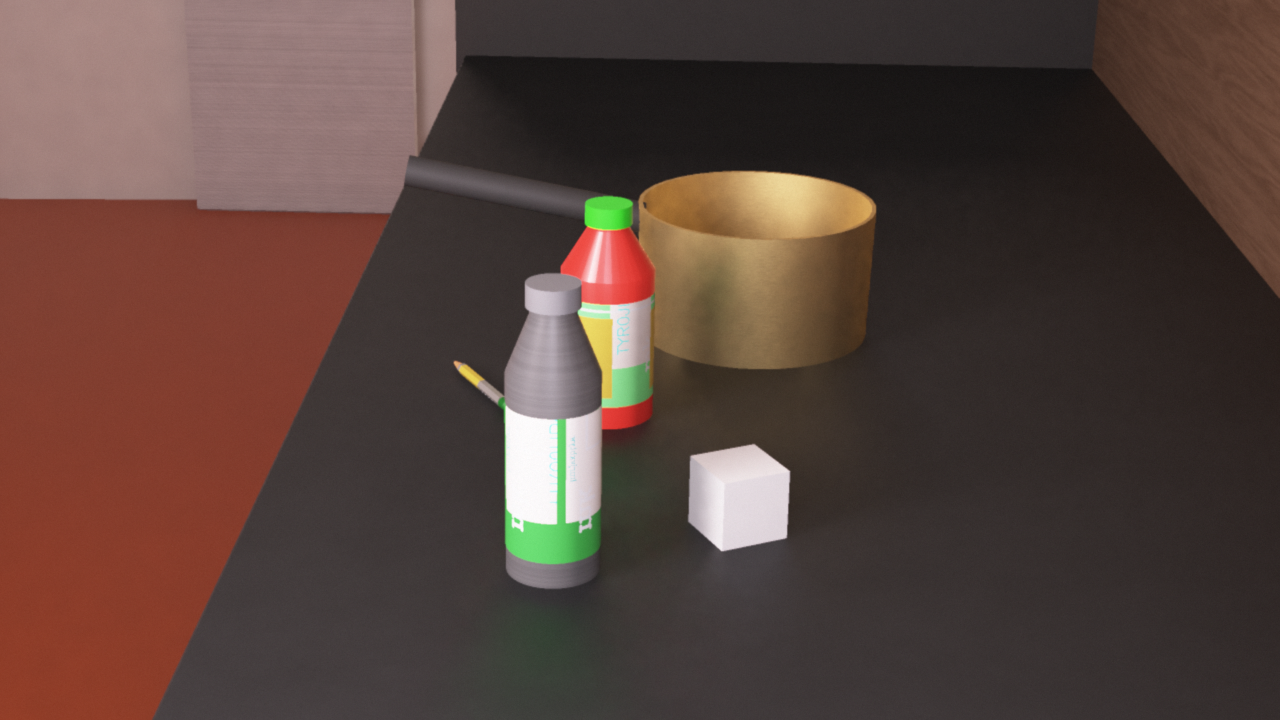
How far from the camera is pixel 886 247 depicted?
166.8 centimetres

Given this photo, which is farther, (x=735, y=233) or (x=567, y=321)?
(x=735, y=233)

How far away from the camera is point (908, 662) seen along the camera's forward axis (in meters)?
1.028

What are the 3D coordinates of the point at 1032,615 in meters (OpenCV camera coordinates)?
(0.209, 0.136, 1.077)

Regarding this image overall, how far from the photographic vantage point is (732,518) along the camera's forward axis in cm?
113.7

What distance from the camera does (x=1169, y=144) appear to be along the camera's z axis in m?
1.926

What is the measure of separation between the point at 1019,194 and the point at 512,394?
2.861 feet

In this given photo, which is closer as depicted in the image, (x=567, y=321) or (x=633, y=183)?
(x=567, y=321)

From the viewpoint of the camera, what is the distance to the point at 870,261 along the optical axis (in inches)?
56.75

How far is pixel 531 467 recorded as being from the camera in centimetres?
107.3

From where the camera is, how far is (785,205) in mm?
1529

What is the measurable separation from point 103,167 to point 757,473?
309.0 cm

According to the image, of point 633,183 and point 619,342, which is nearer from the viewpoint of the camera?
point 619,342

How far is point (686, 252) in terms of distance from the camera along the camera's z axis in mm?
1392

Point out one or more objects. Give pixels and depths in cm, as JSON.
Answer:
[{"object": "bottle", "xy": [553, 441], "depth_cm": 106.5}]

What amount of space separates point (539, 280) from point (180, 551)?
5.347 ft

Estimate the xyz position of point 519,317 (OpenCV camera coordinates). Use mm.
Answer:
(-89, -31, 1496)

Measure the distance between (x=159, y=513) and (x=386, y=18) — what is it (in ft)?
4.641
